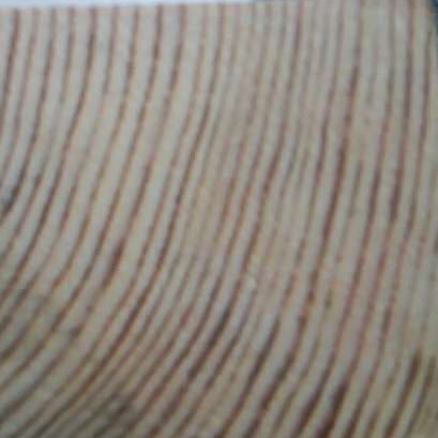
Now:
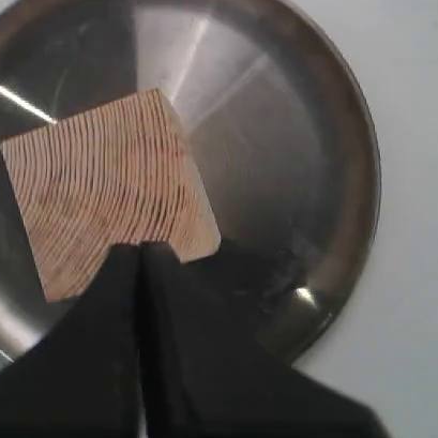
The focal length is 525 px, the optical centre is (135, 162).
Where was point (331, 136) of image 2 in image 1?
out of view
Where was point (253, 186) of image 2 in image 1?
out of view
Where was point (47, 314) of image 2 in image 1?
out of view
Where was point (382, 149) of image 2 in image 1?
out of view
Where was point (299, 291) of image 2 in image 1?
out of view
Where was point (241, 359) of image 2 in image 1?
on the gripper
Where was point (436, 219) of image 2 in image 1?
out of view
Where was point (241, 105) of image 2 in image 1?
out of view
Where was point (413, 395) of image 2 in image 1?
out of view
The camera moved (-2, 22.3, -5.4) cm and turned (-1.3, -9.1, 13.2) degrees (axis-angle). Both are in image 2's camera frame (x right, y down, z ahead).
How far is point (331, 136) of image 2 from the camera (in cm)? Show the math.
Match in image 1: out of view, so can't triangulate
Estimated depth ~ 28.9 cm
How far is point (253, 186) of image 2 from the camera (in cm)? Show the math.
Match in image 1: out of view, so can't triangulate
Estimated depth ~ 29.8 cm
